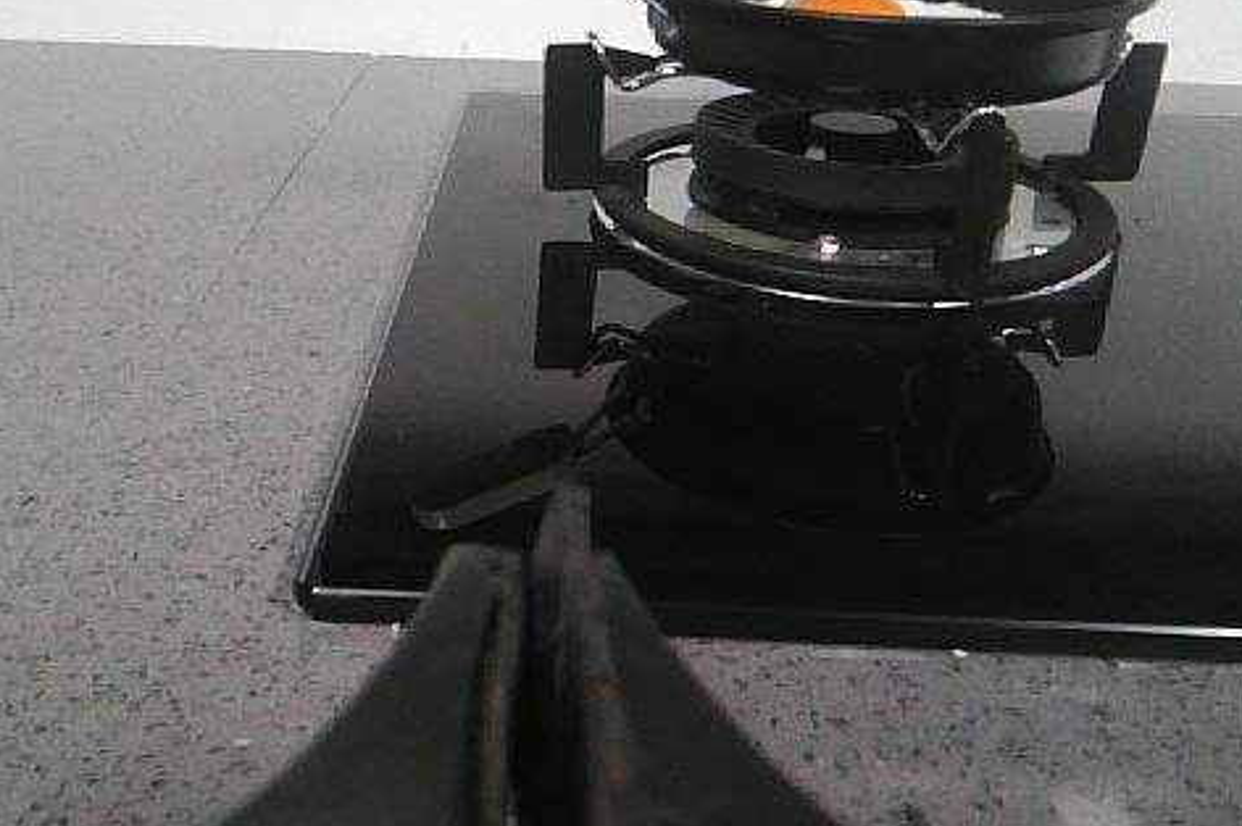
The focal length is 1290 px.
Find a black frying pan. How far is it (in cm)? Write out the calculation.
Location: (1053, 38)
Edges: (649, 11), (1127, 33)
Apparent size = √((1127 - 649)² + (33 - 11)²) = 479 px
True size ≈ 14.0 cm
Depth = focal length × true size / apparent size = 1290 × 14.0 / 479 = 37.7 cm
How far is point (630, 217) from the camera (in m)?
0.429
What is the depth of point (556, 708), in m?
0.100
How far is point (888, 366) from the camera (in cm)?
35.5
